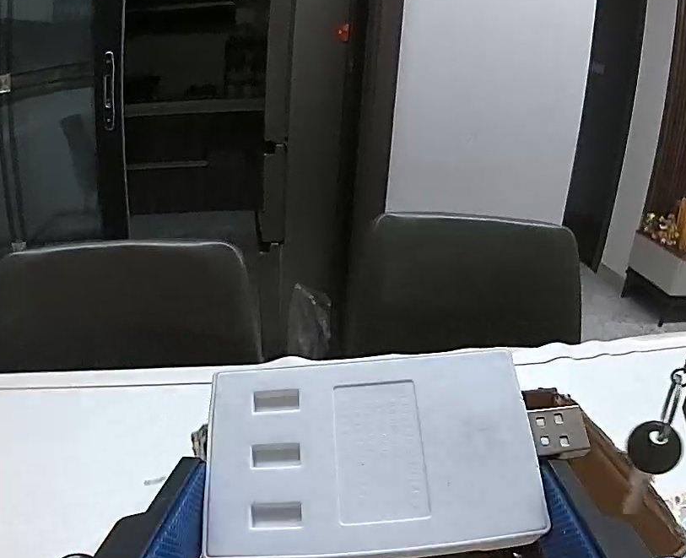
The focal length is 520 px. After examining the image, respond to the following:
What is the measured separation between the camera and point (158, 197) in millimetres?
3130

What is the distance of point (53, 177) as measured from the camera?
1.312m

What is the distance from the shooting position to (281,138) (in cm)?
154.3

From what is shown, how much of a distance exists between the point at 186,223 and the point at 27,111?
1.821 meters

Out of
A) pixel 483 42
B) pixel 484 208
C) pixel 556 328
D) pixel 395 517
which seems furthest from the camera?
pixel 484 208

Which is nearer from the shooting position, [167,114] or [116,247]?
[116,247]

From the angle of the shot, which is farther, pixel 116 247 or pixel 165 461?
pixel 116 247

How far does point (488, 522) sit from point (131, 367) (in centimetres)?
60.6

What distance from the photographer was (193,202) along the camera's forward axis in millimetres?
3187

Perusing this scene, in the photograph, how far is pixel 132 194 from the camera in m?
3.087

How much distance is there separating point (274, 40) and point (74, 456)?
131.6cm

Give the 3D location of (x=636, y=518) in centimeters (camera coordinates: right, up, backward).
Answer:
(16.4, -13.1, -23.3)

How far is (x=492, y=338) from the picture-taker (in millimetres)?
808

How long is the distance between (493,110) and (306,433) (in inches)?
55.56

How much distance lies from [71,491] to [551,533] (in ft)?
1.429

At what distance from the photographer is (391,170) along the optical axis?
4.534ft

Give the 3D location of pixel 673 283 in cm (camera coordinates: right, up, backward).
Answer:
(164.3, 1.6, -221.6)

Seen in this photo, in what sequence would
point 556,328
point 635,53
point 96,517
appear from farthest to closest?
1. point 635,53
2. point 556,328
3. point 96,517

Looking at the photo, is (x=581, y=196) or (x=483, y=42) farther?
(x=581, y=196)

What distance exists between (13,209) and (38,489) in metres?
1.235

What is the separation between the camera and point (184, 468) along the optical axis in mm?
104

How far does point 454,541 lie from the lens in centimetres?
9.2

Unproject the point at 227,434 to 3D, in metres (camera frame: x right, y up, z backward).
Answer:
(-0.026, -0.034, -0.111)
